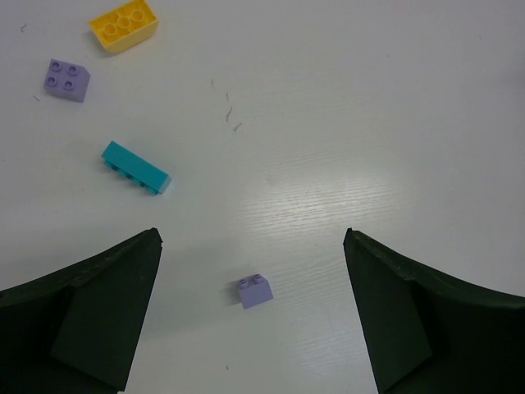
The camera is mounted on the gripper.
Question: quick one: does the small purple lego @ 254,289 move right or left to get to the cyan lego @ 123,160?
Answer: left

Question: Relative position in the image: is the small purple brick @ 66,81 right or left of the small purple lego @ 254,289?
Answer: left

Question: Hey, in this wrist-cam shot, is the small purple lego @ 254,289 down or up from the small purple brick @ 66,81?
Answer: down

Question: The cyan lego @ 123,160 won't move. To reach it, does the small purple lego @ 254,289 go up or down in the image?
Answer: up

